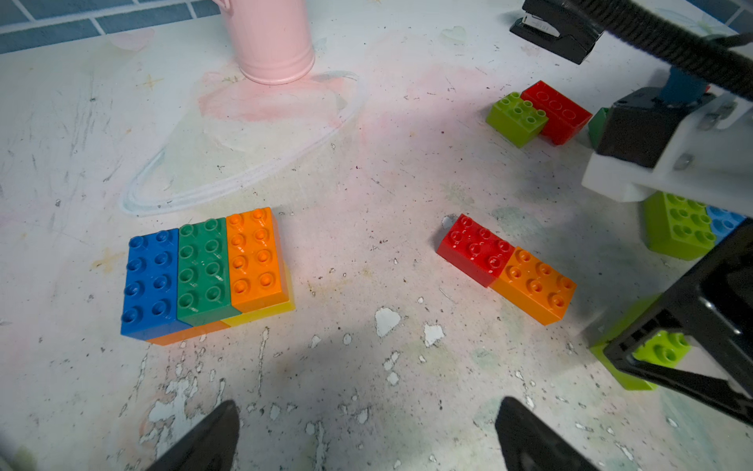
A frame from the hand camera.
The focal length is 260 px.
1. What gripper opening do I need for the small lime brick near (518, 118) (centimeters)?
It's about 5.0 centimeters across.
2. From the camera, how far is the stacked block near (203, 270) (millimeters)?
Somewhere near 173 millimeters.
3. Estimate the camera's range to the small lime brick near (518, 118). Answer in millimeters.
Roughly 260 millimeters.
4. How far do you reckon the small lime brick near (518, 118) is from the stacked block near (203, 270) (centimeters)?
Somewhere around 30.2 centimeters.
